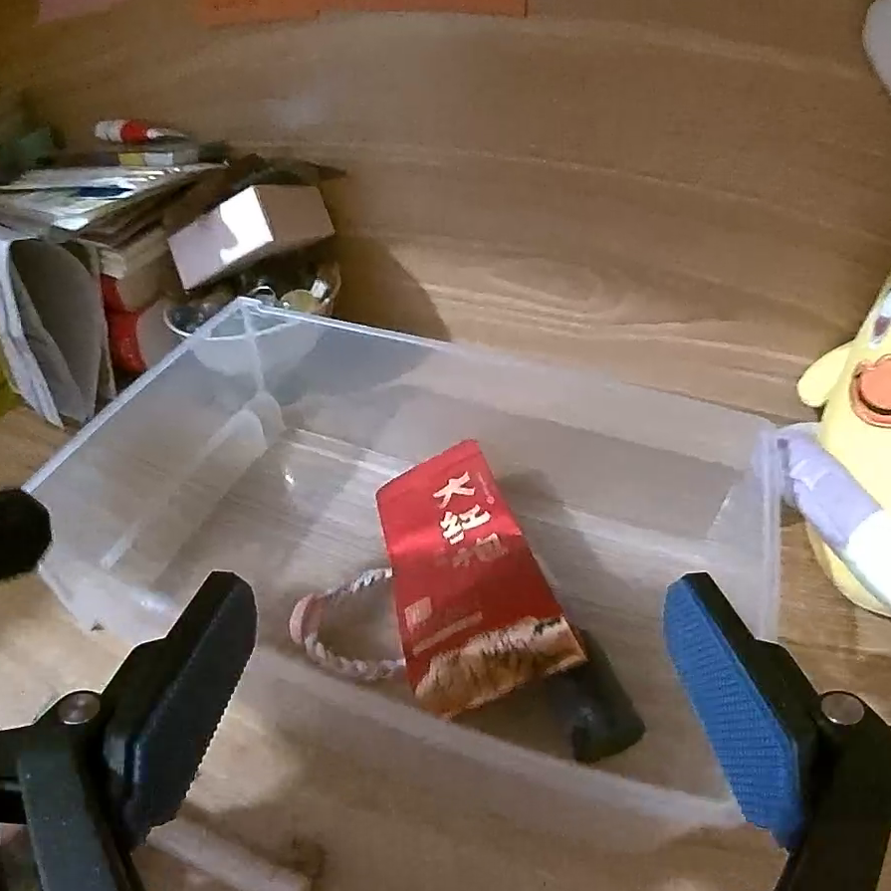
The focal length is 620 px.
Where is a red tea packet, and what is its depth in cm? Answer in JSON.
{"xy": [480, 618], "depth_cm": 19.6}
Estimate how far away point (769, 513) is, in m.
0.193
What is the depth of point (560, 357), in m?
0.375
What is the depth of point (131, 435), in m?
0.239
